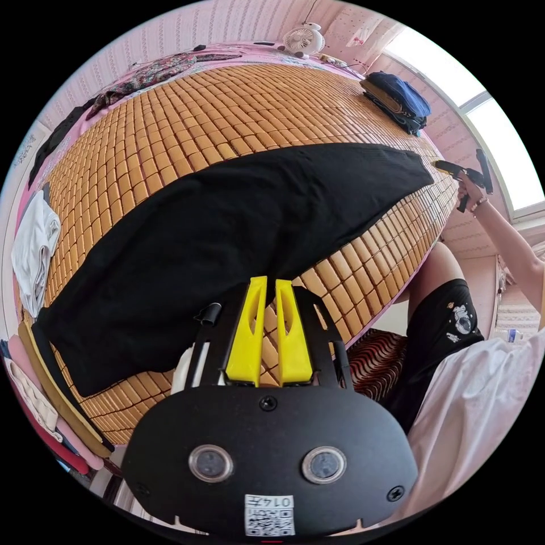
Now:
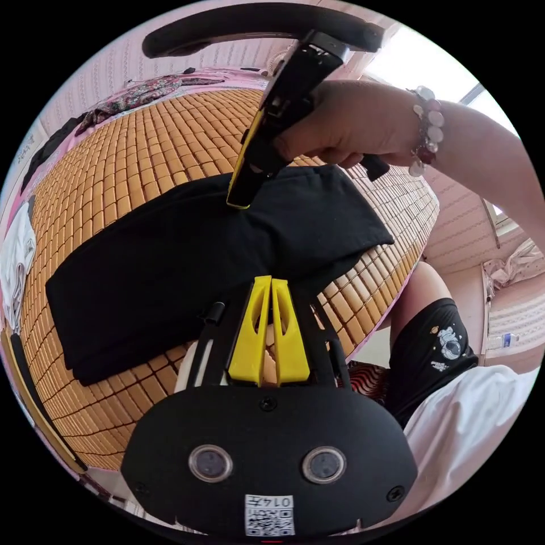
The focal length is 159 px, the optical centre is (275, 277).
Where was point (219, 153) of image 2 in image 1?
[258, 127]
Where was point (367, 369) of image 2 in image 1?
[386, 336]
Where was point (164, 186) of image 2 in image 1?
[210, 156]
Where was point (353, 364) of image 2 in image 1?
[373, 331]
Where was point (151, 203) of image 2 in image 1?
[202, 172]
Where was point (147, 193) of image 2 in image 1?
[193, 163]
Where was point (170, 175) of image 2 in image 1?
[214, 146]
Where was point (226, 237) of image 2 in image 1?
[280, 204]
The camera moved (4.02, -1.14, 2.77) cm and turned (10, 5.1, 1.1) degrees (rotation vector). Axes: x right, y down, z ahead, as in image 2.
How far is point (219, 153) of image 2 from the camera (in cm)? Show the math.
Match in image 1: (258, 127)
Lens distortion: too large to triangulate
Depth ≈ 20.4 cm
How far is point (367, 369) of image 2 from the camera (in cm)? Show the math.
Match in image 1: (386, 336)
Lens distortion: too large to triangulate
Depth ≈ 29.6 cm
